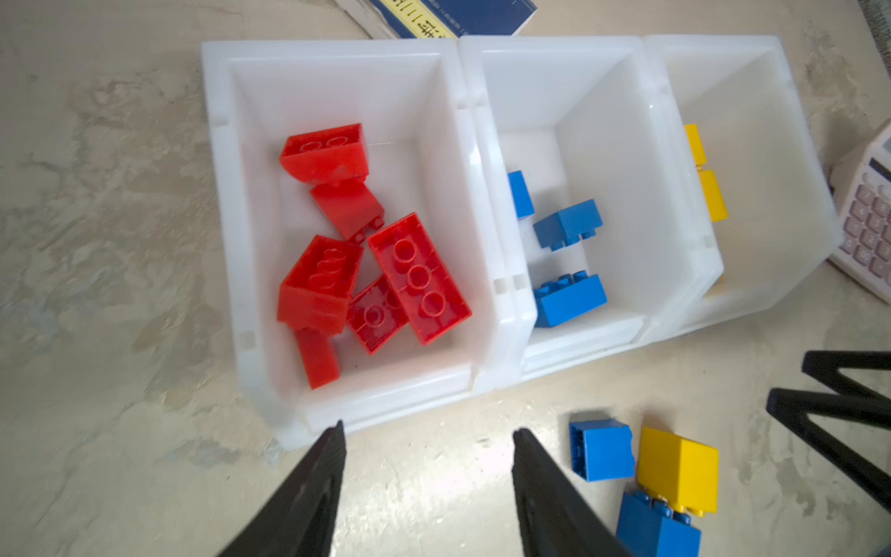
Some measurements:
Query: If a robot asked for the item further right, in the camera's view, chose wrongly, which did it take, the blue brick seen at (601, 437) or the red oblong plastic brick seen at (323, 157)?
Result: the red oblong plastic brick
Query: When shrinking the frame from the left edge only, which survives the crop longest, the red lego seen at (403, 250) or the blue brick seen at (601, 437)?
Result: the blue brick
